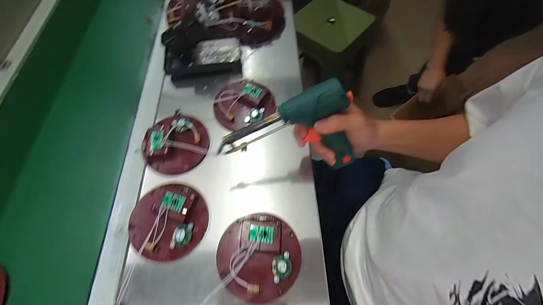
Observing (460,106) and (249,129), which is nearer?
(249,129)

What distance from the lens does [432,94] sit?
0.90 meters

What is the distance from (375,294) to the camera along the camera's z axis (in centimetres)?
37.0

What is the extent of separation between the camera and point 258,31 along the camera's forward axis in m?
0.57

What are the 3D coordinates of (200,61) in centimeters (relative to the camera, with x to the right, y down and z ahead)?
(-16.0, -20.5, 53.5)

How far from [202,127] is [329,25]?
85.4cm

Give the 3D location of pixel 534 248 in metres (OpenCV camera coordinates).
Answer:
(0.186, 0.068, 0.167)

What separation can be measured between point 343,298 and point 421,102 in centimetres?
79.0

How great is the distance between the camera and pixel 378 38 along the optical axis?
1.35 metres

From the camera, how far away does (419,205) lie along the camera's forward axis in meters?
0.30

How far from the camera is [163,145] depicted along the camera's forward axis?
0.42m

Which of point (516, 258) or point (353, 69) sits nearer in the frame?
point (516, 258)

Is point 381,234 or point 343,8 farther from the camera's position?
point 343,8

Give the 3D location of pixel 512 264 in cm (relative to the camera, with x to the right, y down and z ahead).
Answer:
(17.8, 8.3, 17.5)

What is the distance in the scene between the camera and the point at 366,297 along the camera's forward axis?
38.2 centimetres

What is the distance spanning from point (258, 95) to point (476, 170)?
35.9cm

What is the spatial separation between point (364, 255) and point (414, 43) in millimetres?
1537

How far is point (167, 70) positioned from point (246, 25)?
20.9 centimetres

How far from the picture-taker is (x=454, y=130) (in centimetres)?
38.9

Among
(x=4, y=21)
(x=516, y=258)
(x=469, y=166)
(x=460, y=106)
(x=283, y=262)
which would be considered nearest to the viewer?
(x=516, y=258)

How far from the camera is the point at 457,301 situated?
20.6 centimetres

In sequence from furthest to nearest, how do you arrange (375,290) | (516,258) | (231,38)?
(231,38), (375,290), (516,258)

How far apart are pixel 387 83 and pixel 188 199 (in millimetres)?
1547
